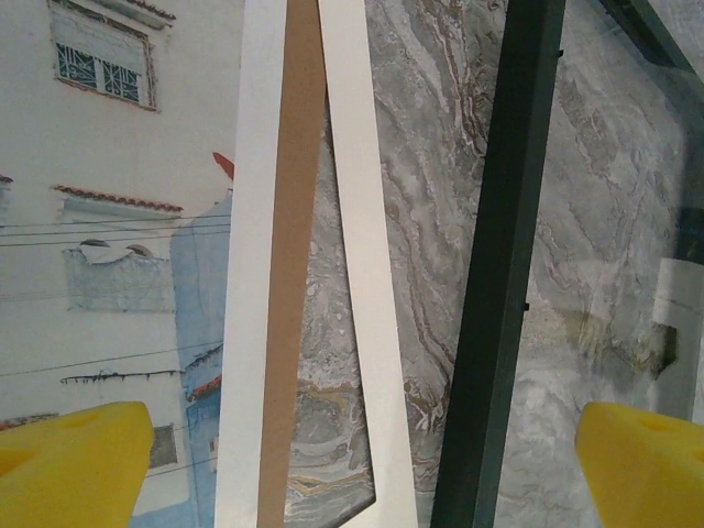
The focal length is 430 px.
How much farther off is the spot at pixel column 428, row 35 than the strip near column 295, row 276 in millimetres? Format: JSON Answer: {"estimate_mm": 41}
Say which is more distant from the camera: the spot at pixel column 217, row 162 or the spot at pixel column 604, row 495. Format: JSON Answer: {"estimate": "spot at pixel column 217, row 162"}
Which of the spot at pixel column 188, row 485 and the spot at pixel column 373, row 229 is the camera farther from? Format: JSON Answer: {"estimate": "spot at pixel column 373, row 229"}
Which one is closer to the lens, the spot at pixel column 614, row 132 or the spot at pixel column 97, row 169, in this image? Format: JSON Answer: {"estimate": "spot at pixel column 97, row 169"}
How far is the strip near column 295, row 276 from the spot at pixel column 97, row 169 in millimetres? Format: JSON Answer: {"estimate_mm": 75}
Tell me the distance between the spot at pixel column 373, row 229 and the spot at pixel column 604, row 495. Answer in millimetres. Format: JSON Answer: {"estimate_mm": 133}
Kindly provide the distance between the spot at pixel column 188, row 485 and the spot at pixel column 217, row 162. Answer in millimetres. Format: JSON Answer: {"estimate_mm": 112}
